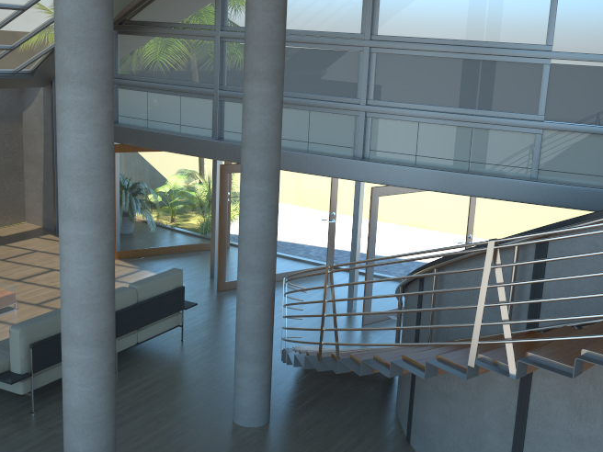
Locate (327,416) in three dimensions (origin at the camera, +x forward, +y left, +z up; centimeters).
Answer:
(858, -28, -202)

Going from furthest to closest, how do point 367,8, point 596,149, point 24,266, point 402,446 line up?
1. point 24,266
2. point 367,8
3. point 596,149
4. point 402,446

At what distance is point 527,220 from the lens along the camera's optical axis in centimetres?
1906

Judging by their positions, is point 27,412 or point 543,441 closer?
point 543,441

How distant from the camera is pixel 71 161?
222 inches

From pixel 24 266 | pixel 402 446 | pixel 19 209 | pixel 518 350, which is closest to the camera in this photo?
pixel 518 350

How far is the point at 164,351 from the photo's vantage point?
33.4 feet

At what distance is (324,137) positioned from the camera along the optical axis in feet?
38.7

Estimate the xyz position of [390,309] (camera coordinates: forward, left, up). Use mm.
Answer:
(11713, -1284, -1203)

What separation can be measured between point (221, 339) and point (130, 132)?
455 centimetres

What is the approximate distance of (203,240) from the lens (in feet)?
49.1

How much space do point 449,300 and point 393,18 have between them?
5.20 meters

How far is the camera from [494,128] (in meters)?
10.6

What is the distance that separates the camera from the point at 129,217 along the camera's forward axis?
14.1 m

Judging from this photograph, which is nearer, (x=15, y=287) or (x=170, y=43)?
(x=15, y=287)

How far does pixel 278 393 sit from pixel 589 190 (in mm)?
4570

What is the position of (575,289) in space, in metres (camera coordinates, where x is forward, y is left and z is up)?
(5.77, -1.98, -0.46)

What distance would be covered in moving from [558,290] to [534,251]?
0.35 m

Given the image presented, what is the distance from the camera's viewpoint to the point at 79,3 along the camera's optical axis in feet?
17.7

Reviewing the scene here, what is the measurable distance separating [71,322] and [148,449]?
7.74 ft

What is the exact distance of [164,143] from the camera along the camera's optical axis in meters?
13.1

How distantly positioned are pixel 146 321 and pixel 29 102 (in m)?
7.68

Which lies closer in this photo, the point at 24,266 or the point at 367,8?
the point at 367,8
